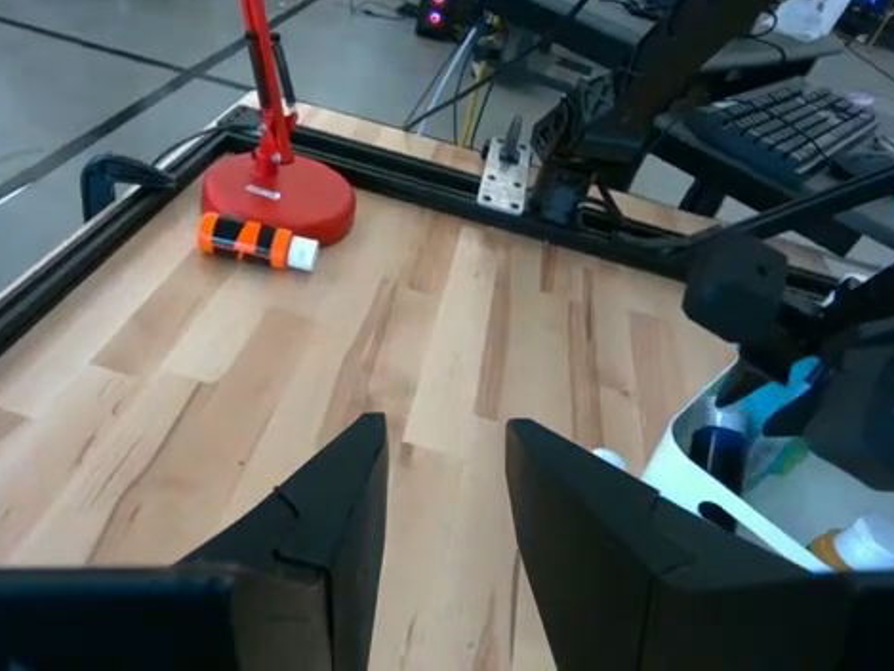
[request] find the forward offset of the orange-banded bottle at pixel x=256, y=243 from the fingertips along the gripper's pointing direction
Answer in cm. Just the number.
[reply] 41.5
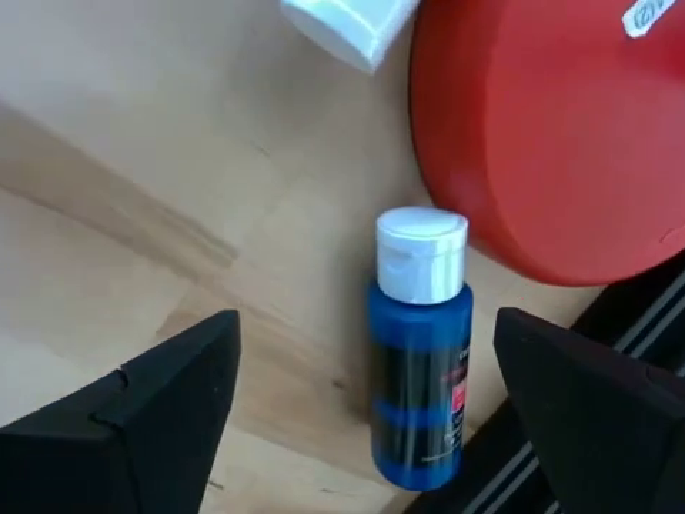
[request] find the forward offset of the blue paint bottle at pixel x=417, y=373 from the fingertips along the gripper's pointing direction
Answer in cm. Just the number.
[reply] 2.8
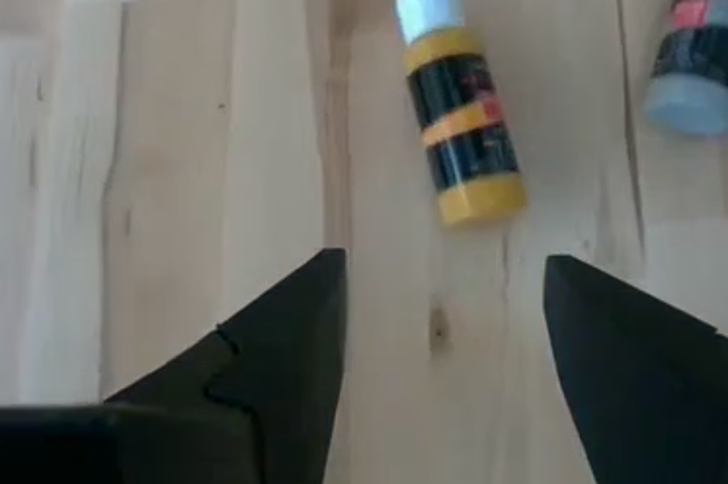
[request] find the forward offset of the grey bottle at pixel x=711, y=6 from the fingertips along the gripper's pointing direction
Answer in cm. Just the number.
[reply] 15.1
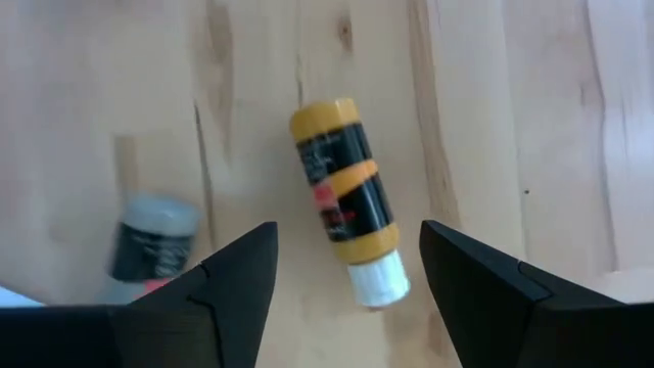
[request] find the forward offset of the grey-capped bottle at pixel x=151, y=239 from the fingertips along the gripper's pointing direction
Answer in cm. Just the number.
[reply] 2.9
